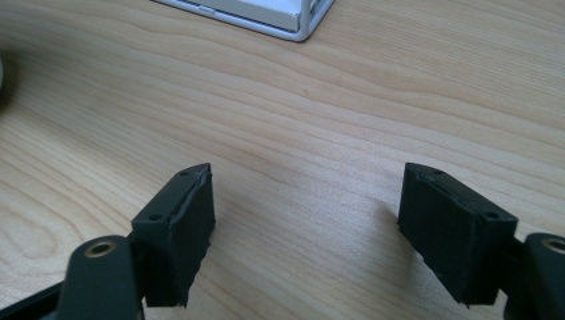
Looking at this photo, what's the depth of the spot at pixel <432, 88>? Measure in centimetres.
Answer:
About 15.5 cm
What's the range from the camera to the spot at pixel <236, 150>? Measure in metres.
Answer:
About 0.139 m
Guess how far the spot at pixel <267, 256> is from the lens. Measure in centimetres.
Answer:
About 11.5 cm
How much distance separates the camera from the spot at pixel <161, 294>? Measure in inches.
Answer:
About 2.4 in
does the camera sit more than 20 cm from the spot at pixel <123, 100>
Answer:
No
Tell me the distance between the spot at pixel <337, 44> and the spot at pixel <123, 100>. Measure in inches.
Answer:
About 5.0 in
